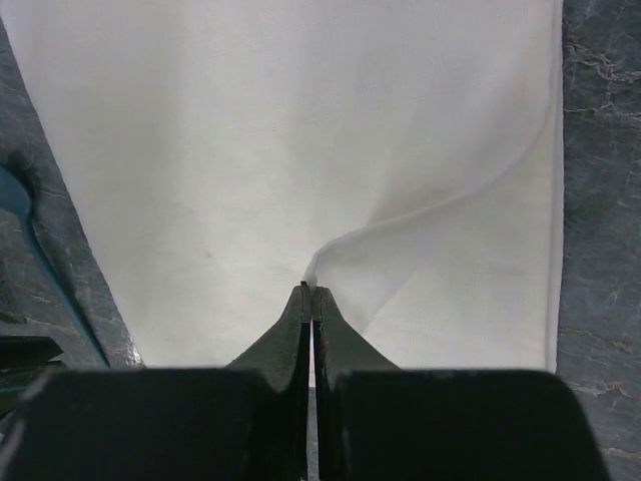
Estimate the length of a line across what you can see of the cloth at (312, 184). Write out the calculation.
Actual size ≈ 27.2 cm
Edge pixels: (66, 184), (561, 184)
Apparent size = 561 − 66 = 495 px
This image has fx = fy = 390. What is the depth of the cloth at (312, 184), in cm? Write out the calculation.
Distance from the camera = focal length × actual size ÷ apparent size = 390 × 27.2 ÷ 495 = 21.4 cm
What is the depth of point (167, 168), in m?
0.217
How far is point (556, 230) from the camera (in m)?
0.174
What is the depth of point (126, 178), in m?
0.228
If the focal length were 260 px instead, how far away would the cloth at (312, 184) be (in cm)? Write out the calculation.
Distance from the camera = focal length × actual size ÷ apparent size = 260 × 27.2 ÷ 495 = 14.3 cm
